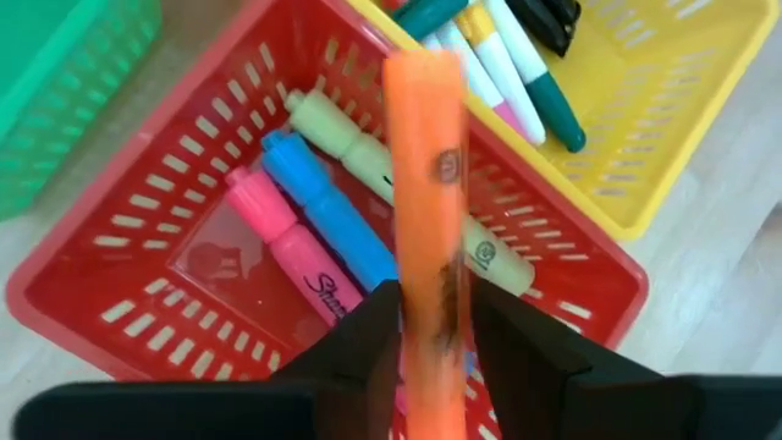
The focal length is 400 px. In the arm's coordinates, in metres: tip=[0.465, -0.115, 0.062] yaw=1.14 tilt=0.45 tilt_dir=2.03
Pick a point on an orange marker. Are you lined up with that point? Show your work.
Orange marker: pixel (425, 171)
Going straight down, the gripper lands at: (431, 292)
Gap right in the image ≈ -0.012 m
Gap up in the image ≈ 0.029 m
Image right, in the arm's axes = (cos(yaw), sin(yaw)) = (cos(1.14), sin(1.14)) = (0.418, 0.909)
Image up, in the arm's axes = (-sin(yaw), cos(yaw)) = (-0.909, 0.418)
Move = gap right × image right + gap up × image up = -0.012 × (0.418, 0.909) + 0.029 × (-0.909, 0.418) = (-0.031, 0.001) m
Target = tip + move = (0.465, -0.115) + (-0.031, 0.001) = (0.434, -0.114) m
Distance to move = √((-0.031)² + 0.001²) = 0.031 m
Lined up (within 0.02 m)? 0.031 ≥ 0.02, so no
